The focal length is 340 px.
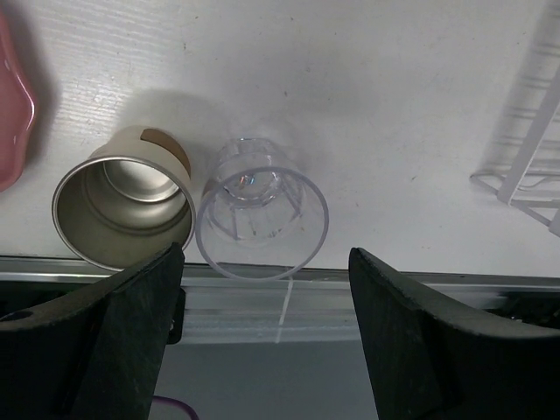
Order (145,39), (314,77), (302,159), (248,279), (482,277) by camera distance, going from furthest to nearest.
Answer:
(482,277) → (248,279) → (302,159) → (314,77) → (145,39)

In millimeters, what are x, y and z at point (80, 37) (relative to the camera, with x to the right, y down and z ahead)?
(-129, -114, 220)

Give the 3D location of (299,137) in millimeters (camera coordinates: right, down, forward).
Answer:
(17, -61, 283)

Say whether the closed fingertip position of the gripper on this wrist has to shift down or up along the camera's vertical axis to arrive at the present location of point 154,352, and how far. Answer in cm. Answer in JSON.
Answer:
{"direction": "down", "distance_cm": 3.0}

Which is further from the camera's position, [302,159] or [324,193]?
[324,193]

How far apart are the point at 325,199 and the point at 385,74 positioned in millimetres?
116

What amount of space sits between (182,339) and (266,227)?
158 mm

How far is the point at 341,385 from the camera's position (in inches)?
18.10

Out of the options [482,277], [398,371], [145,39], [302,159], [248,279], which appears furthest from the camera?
[482,277]

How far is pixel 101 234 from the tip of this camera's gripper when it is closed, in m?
0.129

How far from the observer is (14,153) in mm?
226

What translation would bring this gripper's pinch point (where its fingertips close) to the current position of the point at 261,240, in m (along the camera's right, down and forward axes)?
(-0.011, 0.009, 0.175)

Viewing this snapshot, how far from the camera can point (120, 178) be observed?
0.269 meters

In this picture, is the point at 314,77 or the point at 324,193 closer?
the point at 314,77

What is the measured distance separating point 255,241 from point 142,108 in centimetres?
15.0

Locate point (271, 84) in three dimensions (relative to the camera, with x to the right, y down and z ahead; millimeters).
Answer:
(-5, -97, 258)

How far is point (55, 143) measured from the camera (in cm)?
24.8

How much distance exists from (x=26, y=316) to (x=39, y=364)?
0.73 inches

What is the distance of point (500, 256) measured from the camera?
40.5 centimetres

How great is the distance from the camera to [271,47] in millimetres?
246

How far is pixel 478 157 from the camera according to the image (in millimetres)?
329

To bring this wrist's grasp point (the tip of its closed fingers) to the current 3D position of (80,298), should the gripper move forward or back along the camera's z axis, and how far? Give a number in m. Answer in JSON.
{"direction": "back", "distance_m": 0.062}

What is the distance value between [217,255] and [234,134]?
11.7 centimetres

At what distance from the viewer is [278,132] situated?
0.277 meters

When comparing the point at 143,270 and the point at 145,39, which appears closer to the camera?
the point at 143,270

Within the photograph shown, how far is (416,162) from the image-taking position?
0.317 meters

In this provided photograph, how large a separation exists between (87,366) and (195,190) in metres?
0.220
